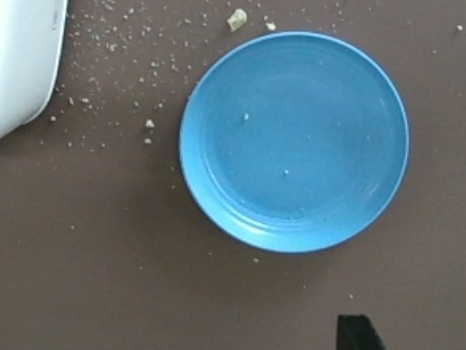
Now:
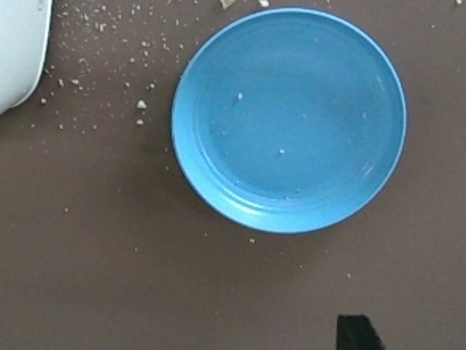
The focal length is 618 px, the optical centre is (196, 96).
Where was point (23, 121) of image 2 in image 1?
[33, 138]
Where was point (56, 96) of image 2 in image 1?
[66, 114]
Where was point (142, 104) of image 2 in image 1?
[150, 123]
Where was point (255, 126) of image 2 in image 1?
[260, 146]
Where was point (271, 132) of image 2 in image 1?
[276, 153]
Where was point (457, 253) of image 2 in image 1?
[458, 275]
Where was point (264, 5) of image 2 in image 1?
[271, 28]
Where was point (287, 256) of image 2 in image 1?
[290, 277]
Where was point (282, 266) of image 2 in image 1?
[285, 286]
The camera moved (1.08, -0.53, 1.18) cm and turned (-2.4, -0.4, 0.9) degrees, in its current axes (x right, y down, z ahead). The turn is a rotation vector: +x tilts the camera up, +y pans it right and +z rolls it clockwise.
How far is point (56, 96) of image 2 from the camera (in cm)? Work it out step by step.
Match in image 1: (66, 114)
Lens distortion: small
Without the rotation = (66, 114) rotated by (2.4, 0.4, -0.9) degrees = (71, 90)
Shift in x = 71 − 56 = 15 px
Pixels from centre = 71 − 196 = -125 px
Depth = (focal length × move right − pixels from centre × move ahead) / shift = (618 × 1.08 − (-125) × 1.18) / 15 = (667.44 − (-147.5)) / 15 = 814.94 / 15 = 54.3 cm
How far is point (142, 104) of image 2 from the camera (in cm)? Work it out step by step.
Match in image 1: (150, 123)
Lens distortion: small
Without the rotation = (150, 123) rotated by (2.4, 0.4, -0.9) degrees = (155, 98)
Shift in x = 155 − 142 = 13 px
Pixels from centre = 155 − 196 = -41 px
Depth = (focal length × move right − pixels from centre × move ahead) / shift = (618 × 1.08 − (-41) × 1.18) / 13 = (667.44 − (-48.38)) / 13 = 715.82 / 13 = 55.1 cm
